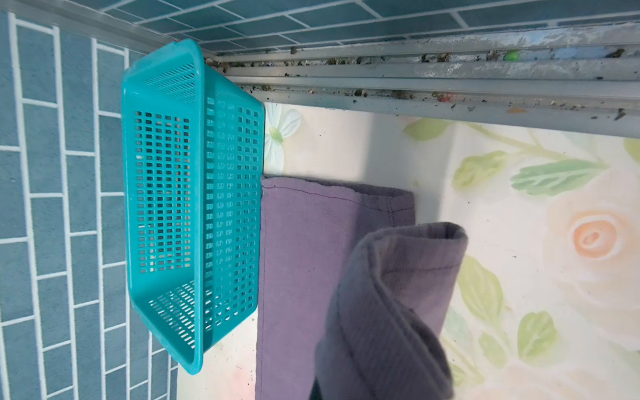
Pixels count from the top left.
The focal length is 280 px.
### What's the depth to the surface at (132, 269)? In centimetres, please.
47.9 centimetres

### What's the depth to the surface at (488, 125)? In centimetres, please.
21.3 centimetres

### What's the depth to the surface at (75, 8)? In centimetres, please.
40.0 centimetres

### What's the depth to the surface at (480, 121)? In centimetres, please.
22.7 centimetres

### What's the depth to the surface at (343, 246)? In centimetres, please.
30.9 centimetres

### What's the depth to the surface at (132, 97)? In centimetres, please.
45.2 centimetres

